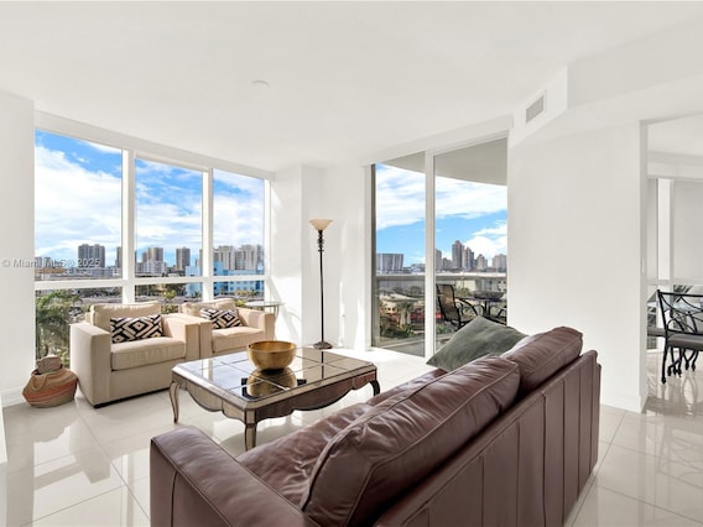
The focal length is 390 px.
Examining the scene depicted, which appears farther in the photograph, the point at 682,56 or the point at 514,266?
the point at 514,266

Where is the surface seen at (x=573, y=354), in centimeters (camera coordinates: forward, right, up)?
(181, 101, -42)

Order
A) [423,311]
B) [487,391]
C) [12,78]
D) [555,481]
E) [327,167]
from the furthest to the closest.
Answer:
[327,167], [423,311], [12,78], [555,481], [487,391]

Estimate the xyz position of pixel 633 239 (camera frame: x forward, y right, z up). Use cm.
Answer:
(313, 221, 19)

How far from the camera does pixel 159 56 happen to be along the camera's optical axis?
8.40ft

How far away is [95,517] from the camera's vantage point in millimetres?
1725

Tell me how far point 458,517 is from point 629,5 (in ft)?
8.77

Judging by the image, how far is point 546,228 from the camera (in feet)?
11.8

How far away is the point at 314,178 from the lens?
5.50m

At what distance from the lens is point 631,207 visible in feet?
10.3

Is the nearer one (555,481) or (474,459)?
(474,459)

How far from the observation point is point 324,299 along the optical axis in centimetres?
549

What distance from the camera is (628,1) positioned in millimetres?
2137

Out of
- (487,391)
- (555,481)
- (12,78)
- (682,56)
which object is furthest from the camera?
(12,78)

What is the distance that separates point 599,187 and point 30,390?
4832 millimetres

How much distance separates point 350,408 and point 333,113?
270 cm

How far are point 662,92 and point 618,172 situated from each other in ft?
2.53

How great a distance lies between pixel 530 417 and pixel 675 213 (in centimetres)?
574

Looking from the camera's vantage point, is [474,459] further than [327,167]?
No

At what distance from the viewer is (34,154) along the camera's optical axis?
3.20 m

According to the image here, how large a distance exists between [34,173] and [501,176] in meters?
4.31

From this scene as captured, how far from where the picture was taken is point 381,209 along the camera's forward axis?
509 centimetres

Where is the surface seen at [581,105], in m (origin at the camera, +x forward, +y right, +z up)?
(2.73, 1.58, 1.09)
